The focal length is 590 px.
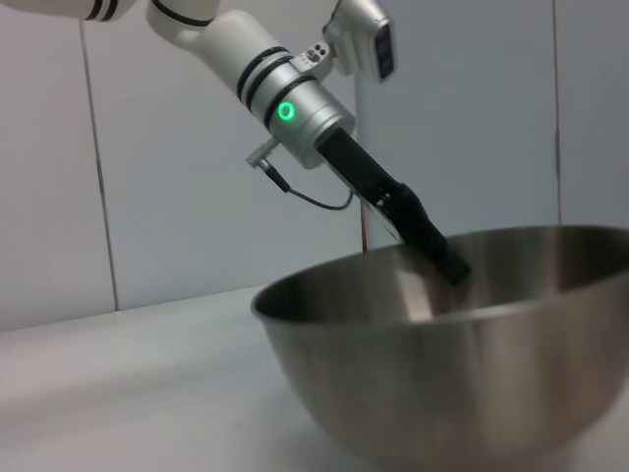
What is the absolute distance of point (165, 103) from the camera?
0.82m

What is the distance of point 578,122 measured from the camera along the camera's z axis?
61.4 cm

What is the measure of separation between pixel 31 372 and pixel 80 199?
269 mm

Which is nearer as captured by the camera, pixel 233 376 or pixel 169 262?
pixel 233 376

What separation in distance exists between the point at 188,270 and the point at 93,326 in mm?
161

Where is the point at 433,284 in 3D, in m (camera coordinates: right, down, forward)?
(0.088, 0.037, 0.465)

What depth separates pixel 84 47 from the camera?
0.77m

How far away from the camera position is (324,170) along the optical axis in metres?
0.95

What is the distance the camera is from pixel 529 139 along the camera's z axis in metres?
0.67

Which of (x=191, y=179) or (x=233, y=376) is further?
(x=191, y=179)

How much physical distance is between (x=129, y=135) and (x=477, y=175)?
462 mm

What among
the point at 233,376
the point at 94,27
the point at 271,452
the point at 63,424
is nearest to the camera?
the point at 271,452

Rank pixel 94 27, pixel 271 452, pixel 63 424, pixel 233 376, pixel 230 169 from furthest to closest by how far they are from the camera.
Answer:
pixel 230 169, pixel 94 27, pixel 233 376, pixel 63 424, pixel 271 452

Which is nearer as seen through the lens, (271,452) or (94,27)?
(271,452)

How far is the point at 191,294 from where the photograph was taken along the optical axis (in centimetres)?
87.3

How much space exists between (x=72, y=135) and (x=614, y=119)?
2.080 ft

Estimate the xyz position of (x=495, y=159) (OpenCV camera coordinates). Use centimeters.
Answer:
(21.1, -9.4, 72.2)

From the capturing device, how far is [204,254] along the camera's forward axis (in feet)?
2.87

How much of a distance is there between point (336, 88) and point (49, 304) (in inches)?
20.64

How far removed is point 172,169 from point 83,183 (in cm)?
11.8

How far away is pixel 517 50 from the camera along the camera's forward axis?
664mm

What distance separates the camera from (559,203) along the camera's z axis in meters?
0.65

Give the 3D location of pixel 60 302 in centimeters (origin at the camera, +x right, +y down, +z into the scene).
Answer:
(-34.3, 8.6, 79.1)
